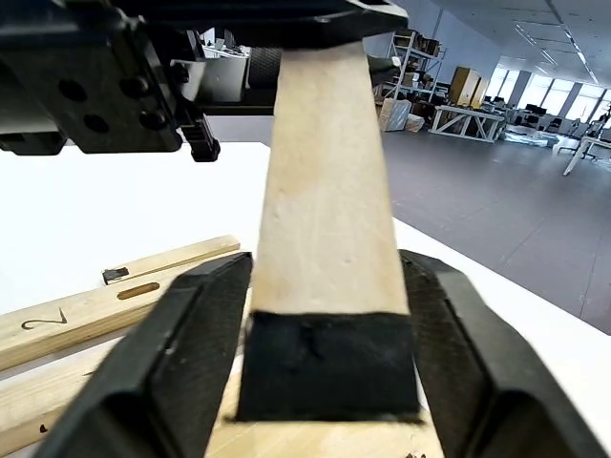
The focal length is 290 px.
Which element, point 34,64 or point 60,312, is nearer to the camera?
point 34,64

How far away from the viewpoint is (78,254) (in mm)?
317

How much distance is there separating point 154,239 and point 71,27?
0.310 m

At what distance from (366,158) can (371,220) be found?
23mm

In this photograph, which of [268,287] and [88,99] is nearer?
[268,287]

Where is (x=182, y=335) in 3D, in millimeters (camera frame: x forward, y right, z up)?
(62, -29, -20)

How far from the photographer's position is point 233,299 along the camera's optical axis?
3.33 inches

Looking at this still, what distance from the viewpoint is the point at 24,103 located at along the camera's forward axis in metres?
0.096

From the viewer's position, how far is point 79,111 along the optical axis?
9.8cm

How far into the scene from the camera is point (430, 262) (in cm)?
8.5

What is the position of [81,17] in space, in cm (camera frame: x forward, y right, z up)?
(9.0, -7.5, 7.2)

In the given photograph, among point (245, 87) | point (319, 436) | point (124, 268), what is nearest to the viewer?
point (245, 87)

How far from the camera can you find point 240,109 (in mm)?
133

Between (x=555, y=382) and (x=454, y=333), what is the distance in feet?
0.092

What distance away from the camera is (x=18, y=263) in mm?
290

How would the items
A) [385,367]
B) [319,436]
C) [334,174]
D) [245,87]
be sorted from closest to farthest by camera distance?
1. [385,367]
2. [334,174]
3. [245,87]
4. [319,436]

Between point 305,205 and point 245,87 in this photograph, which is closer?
point 305,205

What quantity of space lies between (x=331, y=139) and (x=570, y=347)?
0.382 metres

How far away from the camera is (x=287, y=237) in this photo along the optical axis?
79mm

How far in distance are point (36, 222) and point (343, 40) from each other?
16.93 inches

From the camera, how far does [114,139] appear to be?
0.108 metres

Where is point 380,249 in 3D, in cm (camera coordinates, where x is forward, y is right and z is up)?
(7.6, 1.7, -0.2)

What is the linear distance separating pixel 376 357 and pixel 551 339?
365mm
